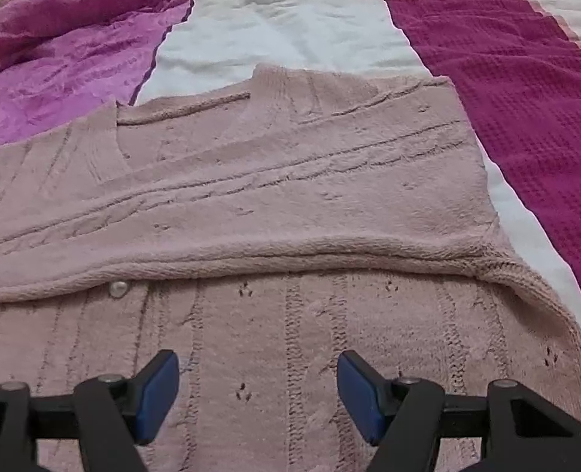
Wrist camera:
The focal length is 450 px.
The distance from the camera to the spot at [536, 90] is 0.314 m.
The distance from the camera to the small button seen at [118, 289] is 0.225 m.
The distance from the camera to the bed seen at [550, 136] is 0.276 m.
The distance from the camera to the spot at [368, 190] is 0.251 m.
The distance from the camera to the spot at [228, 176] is 0.284 m.
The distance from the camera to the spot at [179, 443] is 0.174 m.
